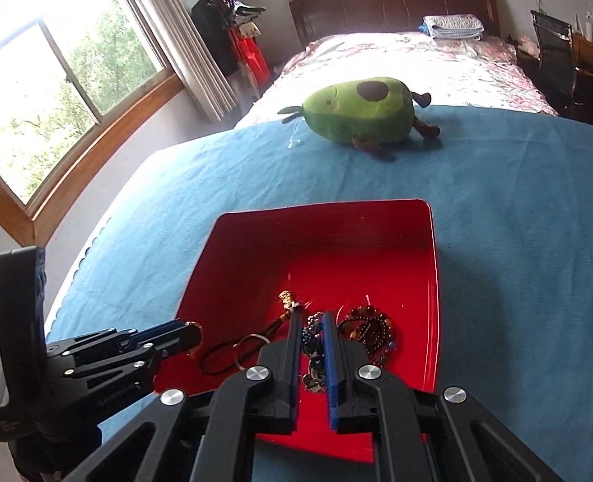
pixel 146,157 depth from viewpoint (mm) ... 1464
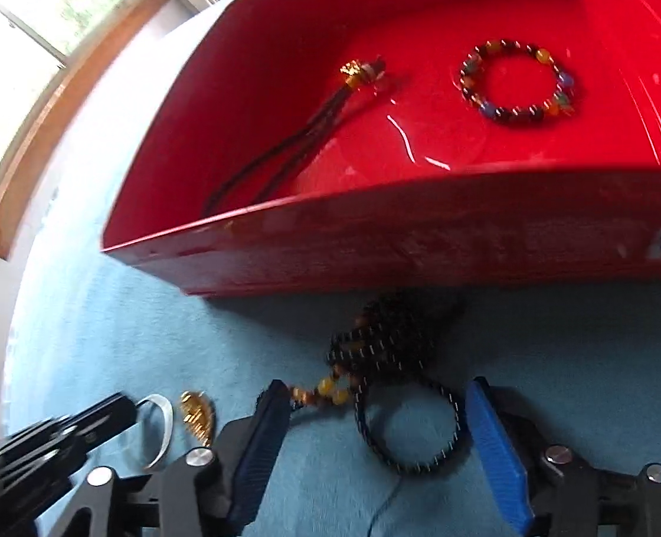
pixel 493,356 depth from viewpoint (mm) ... 112
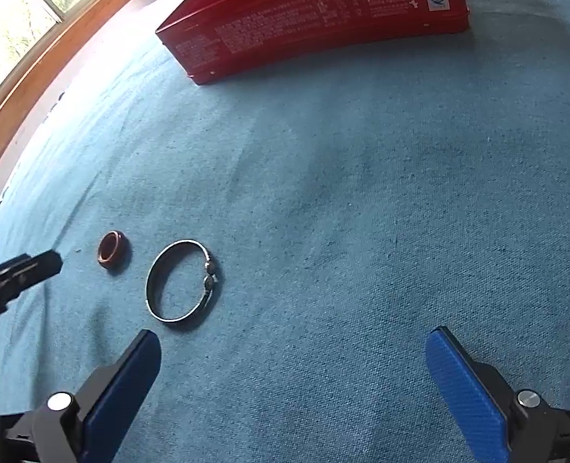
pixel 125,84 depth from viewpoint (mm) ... 391
